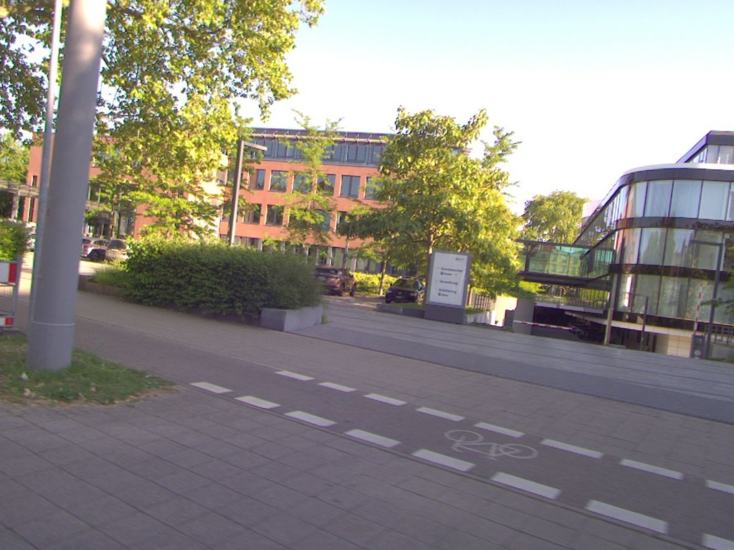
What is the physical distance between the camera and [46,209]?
5883 millimetres

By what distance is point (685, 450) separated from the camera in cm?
612

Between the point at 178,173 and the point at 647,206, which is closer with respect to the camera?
the point at 178,173

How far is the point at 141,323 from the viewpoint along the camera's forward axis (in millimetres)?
10926

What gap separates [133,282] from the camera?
14.1 metres

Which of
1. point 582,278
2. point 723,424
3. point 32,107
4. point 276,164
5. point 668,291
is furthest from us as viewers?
point 582,278

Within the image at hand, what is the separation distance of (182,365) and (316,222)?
33.8 metres

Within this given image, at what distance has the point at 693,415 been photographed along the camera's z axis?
814 centimetres

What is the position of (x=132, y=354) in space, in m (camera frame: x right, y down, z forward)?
(-3.24, 1.06, 7.76)

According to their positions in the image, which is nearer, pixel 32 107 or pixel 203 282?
pixel 203 282

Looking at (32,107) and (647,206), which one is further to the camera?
(647,206)

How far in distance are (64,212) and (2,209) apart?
84781 mm

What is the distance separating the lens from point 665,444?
20.5ft

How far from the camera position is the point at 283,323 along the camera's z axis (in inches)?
467

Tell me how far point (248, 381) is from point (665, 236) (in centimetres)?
4770

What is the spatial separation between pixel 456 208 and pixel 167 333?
53.1ft

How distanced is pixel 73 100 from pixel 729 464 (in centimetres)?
753

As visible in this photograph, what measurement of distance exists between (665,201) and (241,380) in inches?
1914

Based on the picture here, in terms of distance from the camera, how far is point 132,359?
7.40 meters

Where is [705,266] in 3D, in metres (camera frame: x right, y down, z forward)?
(26.37, -0.57, 45.87)

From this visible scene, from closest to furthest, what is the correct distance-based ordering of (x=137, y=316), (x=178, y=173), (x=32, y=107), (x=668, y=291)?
(x=137, y=316)
(x=32, y=107)
(x=178, y=173)
(x=668, y=291)

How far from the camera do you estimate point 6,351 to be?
259 inches

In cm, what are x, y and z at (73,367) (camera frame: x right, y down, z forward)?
(-325, 99, 617)
